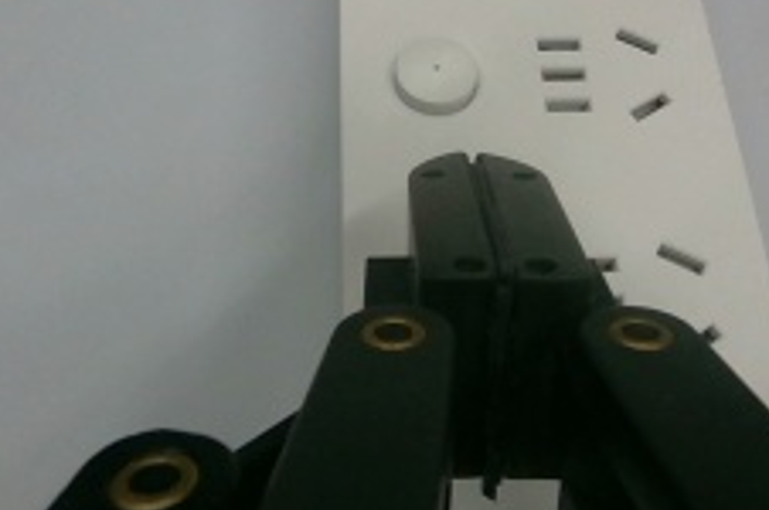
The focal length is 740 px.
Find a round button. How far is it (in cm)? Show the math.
Pixel: (437, 73)
Edges: (393, 76), (478, 76)
Apparent size = 478 − 393 = 85 px
Real size ≈ 1.5 cm
Depth = focal length × real size / apparent size = 740 × 1.5 / 85 = 13.1 cm
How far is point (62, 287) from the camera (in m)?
0.143
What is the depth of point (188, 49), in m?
0.166
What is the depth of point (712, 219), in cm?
12.3
